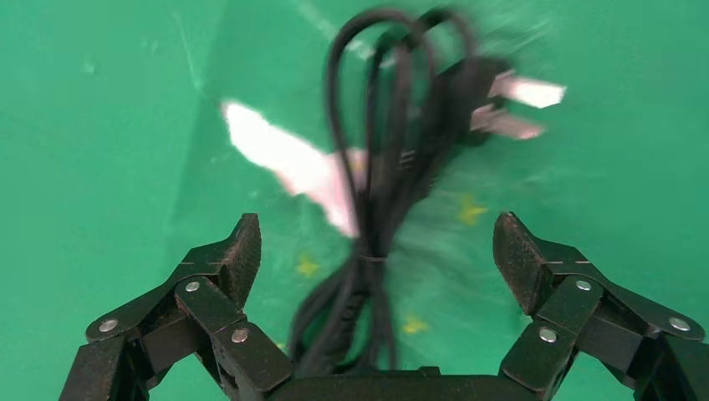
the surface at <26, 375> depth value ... 29 centimeters
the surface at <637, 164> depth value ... 16 centimeters
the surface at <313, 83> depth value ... 18 centimeters
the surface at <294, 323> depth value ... 21 centimeters
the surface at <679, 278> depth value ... 17 centimeters
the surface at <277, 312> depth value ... 22 centimeters
